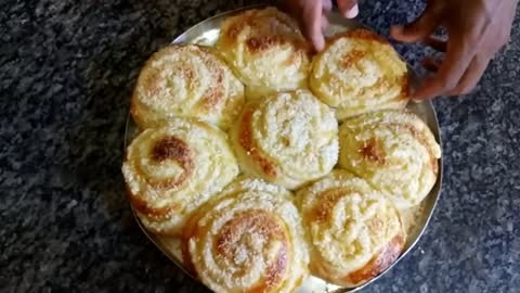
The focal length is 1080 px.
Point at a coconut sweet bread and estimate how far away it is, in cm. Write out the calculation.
Location: (177, 172)
Endpoints: (137, 212), (218, 129)
Size in the image = √((218 − 137)² + (212 − 129)²) = 116 px
Actual size ≈ 9.5 cm
Depth = focal length × actual size / size in the image = 1080 × 9.5 / 116 = 88.4 cm
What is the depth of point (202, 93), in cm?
91.2
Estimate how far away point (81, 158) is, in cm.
97.7
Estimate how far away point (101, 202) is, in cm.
96.1
